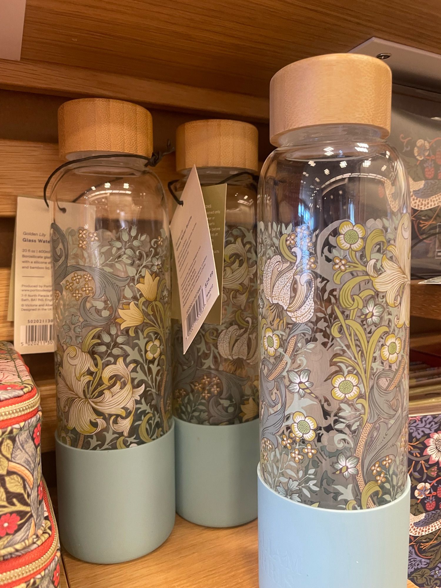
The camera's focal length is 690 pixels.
the bamboo bottle lid at column 330, row 94–the surface at column 342, row 332 distance	107 millimeters
nearer of the black cord tag string at column 110, row 155 and the clear glass bottle body at column 334, row 319	the clear glass bottle body
the bamboo bottle lid at column 330, row 94 range from camera	304 millimeters
farther item, the surface at column 342, row 332 vs the light blue silicone sleeve at column 116, row 499	the light blue silicone sleeve at column 116, row 499
the glass water bottle at column 110, row 328 depth estimate	377 millimeters
